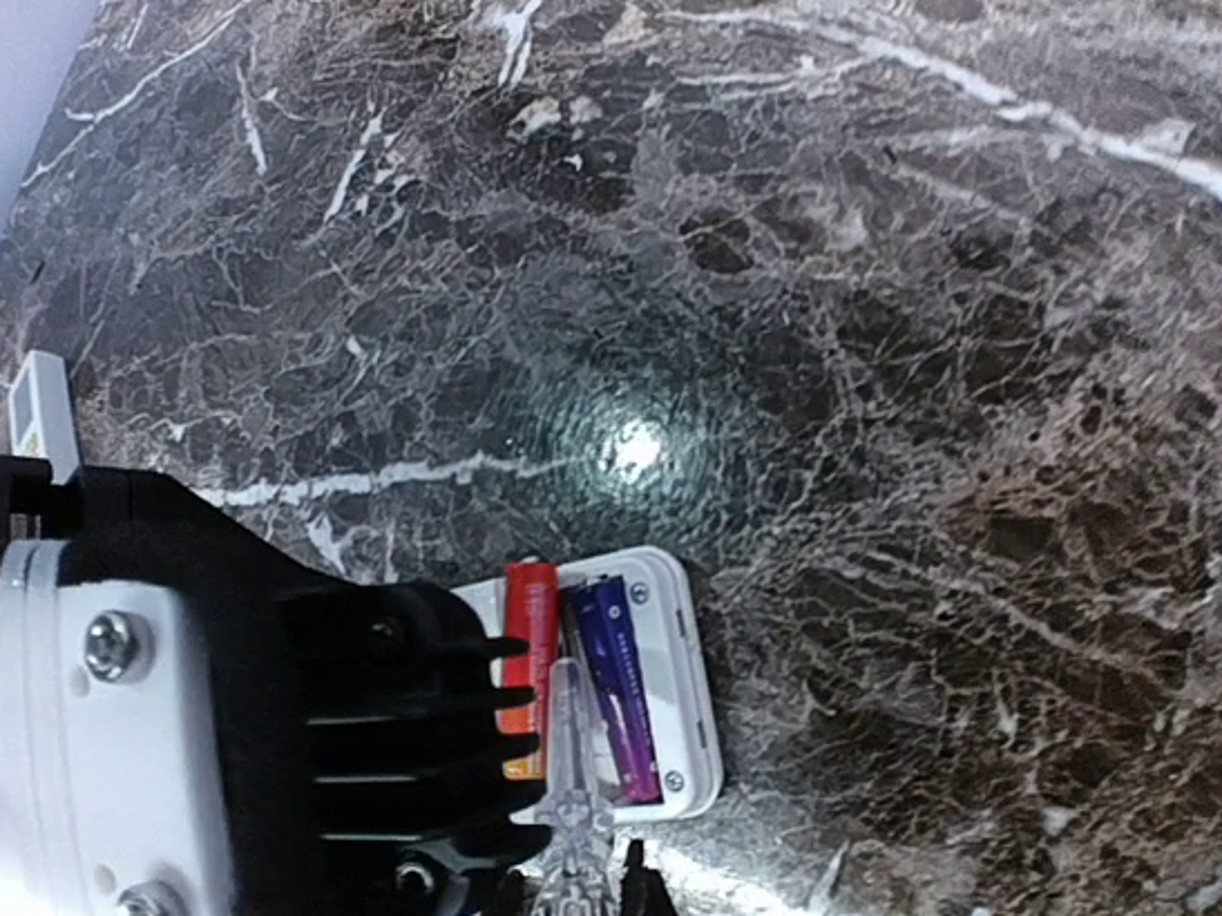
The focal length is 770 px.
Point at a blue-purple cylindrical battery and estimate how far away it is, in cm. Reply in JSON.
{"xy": [602, 602], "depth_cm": 14.4}
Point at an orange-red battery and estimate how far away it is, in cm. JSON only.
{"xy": [532, 581], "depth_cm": 14.6}
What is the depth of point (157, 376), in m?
0.267
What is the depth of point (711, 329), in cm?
15.8
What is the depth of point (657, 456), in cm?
16.0
